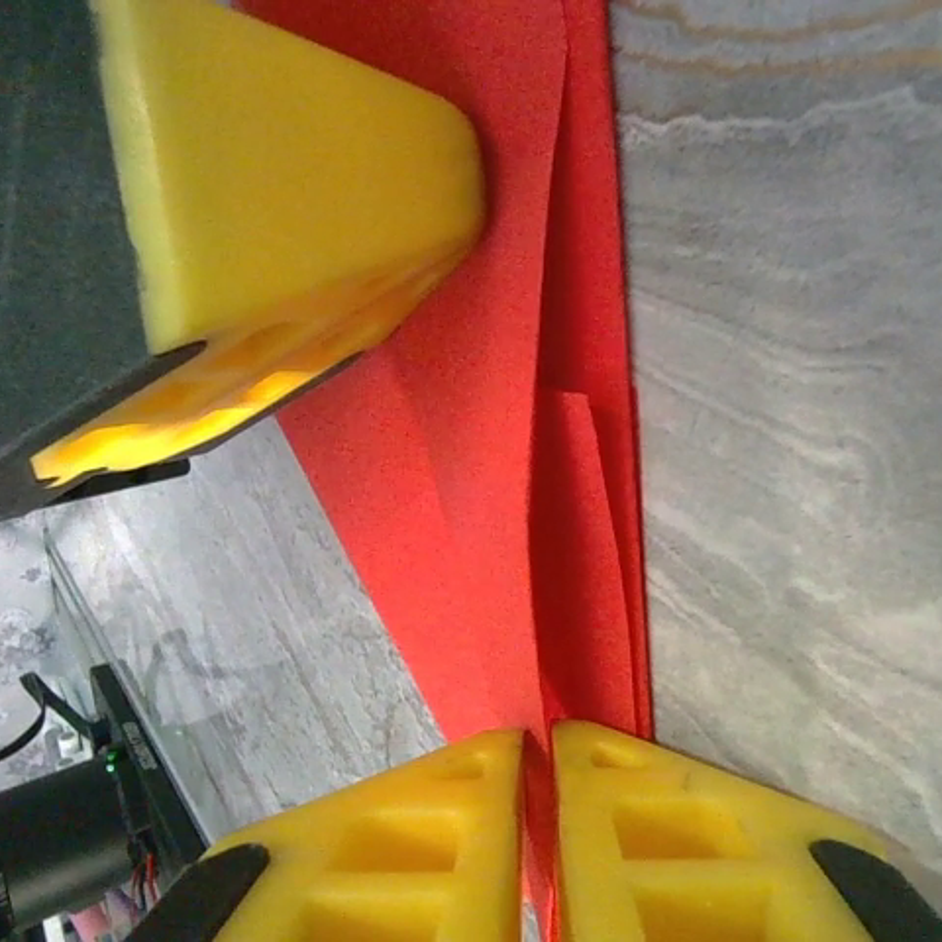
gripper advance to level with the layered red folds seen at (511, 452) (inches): 0.6
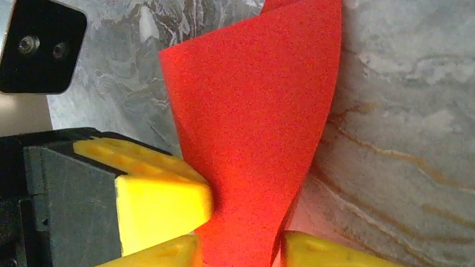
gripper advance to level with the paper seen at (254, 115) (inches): 1.2
